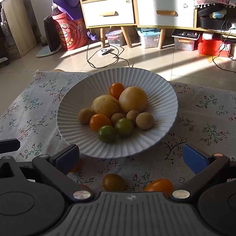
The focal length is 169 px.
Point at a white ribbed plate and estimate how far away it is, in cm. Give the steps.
Position in the image: (161, 93)
Edges: (58, 127), (177, 98)
Apparent size = √((177 - 58)² + (127 - 98)²) = 122 px
True size ≈ 20.1 cm
Depth = focal length · true size / apparent size = 169 · 20.1 / 122 = 27.8 cm
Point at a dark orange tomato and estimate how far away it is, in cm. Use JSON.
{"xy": [113, 181], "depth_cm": 20.2}
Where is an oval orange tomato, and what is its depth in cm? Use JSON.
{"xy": [159, 185], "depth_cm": 18.4}
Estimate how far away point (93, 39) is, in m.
1.174
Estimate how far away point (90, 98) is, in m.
0.326
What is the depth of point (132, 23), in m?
1.041
